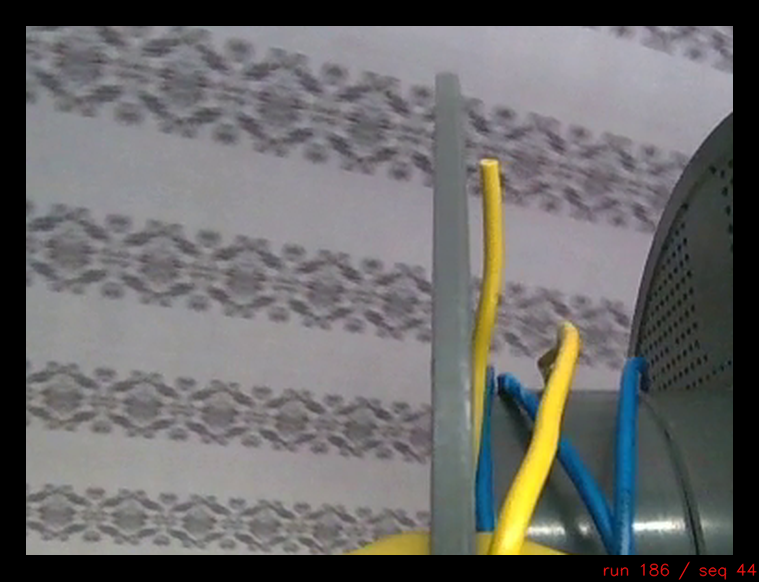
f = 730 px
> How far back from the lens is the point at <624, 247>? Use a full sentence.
By my estimate, the point at <624, 247> is 57.2 centimetres from the camera.
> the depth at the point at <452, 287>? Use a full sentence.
The z-distance from the camera to the point at <452, 287> is 7.9 centimetres.
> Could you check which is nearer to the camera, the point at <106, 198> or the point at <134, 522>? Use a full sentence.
Of the point at <106, 198> and the point at <134, 522>, the lower depth value goes to the point at <106, 198>.
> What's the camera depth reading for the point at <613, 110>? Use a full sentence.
Measured from the camera, the point at <613, 110> is 50.9 centimetres away.
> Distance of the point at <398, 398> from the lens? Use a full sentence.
The point at <398, 398> has a depth from the camera of 63.2 centimetres.
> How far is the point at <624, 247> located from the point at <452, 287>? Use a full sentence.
Going straight from the point at <624, 247> to the point at <452, 287> covers 53.0 centimetres.
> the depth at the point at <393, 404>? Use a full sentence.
The point at <393, 404> has a depth from the camera of 63.4 centimetres.
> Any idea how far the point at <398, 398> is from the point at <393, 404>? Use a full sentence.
The real-world distance between the point at <398, 398> and the point at <393, 404> is approximately 0.7 centimetres.
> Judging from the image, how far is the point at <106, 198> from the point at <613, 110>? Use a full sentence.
The point at <106, 198> and the point at <613, 110> are 35.6 centimetres apart.
